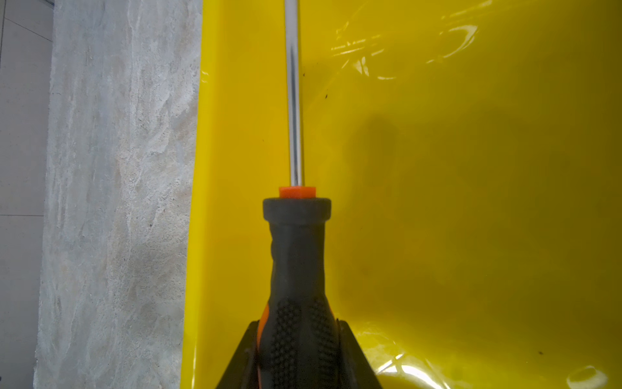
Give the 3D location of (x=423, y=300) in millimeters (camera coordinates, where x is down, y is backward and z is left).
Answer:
(51, -120, -65)

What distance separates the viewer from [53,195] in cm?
36.8

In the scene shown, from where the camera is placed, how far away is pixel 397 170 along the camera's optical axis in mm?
128

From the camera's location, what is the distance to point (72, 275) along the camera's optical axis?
12.55 inches

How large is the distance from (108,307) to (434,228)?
1.197 ft

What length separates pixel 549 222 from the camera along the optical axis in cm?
9.7

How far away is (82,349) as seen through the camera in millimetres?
293

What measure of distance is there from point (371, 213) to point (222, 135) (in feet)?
0.303

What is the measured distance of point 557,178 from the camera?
0.095 metres

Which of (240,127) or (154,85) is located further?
(154,85)

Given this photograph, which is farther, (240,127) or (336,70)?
(336,70)

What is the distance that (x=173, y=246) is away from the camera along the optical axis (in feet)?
0.728

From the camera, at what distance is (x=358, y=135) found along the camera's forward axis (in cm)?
13.5

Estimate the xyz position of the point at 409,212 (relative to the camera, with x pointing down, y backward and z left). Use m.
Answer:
(0.007, -0.125, -0.060)

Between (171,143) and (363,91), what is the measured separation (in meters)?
0.204

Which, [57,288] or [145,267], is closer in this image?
[145,267]

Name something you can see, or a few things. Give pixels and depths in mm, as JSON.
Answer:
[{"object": "yellow bin", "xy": [471, 202], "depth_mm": 111}, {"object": "screwdriver", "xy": [298, 256], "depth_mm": 74}]

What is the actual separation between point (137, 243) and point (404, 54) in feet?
0.999
